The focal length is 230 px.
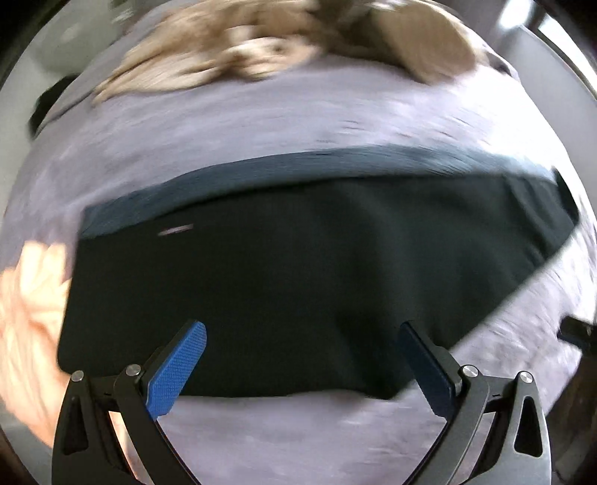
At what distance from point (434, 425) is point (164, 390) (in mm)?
227

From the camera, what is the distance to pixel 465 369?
6.2cm

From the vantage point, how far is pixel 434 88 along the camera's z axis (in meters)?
0.264

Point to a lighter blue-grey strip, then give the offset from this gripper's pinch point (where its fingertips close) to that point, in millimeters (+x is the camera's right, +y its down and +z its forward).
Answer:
(262, 175), offset (-34, -103, 61)

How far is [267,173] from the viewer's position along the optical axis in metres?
0.193

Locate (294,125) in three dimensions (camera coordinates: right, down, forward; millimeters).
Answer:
(-8, -143, 230)

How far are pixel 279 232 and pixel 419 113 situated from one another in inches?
9.83

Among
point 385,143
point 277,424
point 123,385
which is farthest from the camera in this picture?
point 385,143

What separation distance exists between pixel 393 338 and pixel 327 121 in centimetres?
23.1

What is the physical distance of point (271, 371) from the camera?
15.9 centimetres

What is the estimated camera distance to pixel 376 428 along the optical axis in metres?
0.155

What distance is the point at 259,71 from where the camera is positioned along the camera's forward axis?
0.251 meters

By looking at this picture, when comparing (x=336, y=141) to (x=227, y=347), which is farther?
(x=336, y=141)

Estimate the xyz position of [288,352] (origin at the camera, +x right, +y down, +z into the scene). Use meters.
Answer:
(-0.009, 0.073, 0.164)

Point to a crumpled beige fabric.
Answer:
(284, 49)

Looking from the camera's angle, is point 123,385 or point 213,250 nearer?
point 123,385

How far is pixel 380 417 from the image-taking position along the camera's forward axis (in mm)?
158

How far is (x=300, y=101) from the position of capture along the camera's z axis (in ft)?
0.798

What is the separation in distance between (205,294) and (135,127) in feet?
0.946
